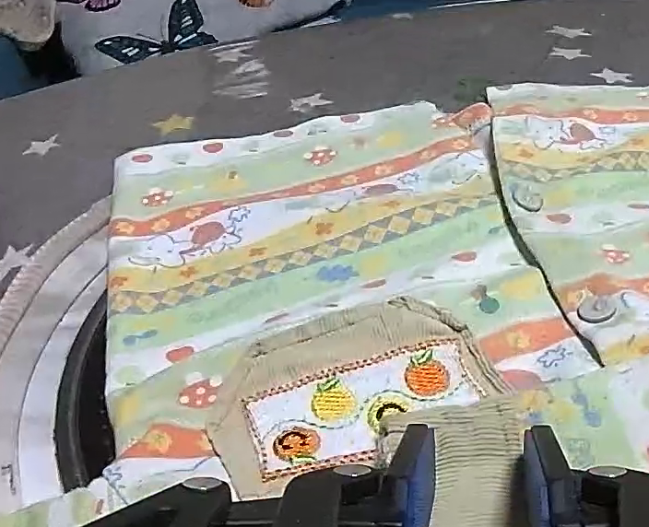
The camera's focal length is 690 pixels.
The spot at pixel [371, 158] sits 30.9 centimeters from the camera.
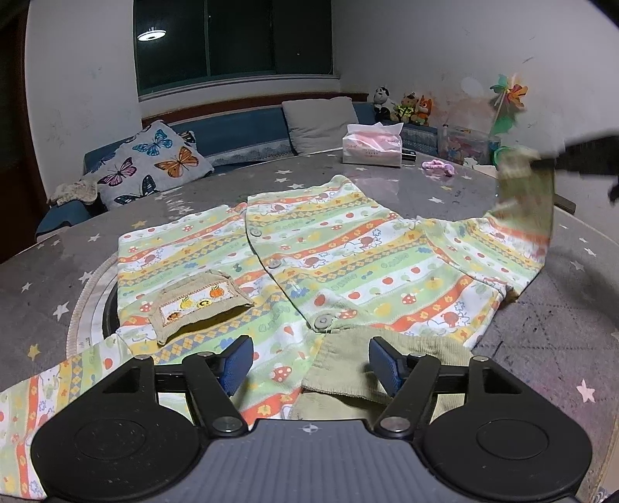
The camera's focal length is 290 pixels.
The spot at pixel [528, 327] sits 18.8 centimeters from the camera.
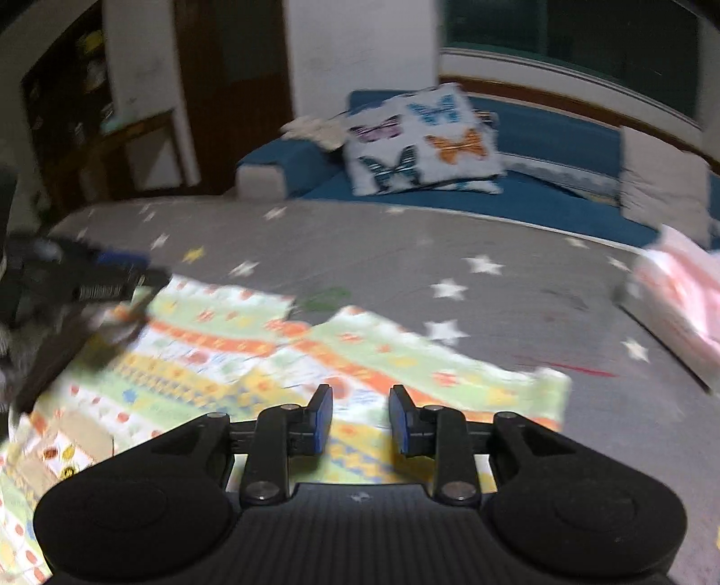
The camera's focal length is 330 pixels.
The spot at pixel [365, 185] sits 118.2 centimeters from the camera.
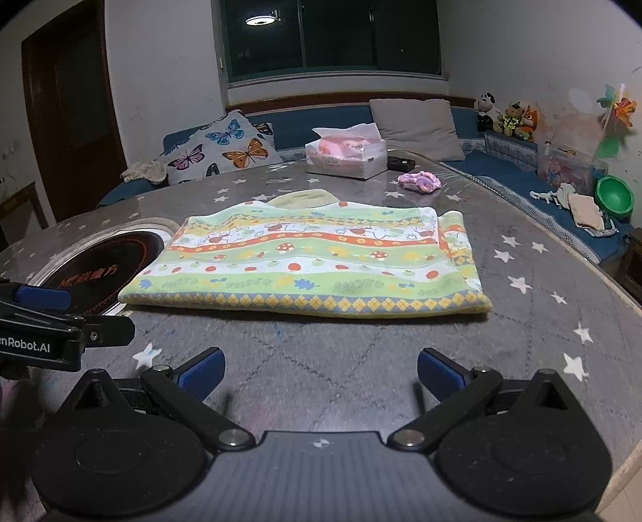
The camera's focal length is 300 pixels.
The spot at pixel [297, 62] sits 207.9 centimeters from the camera.
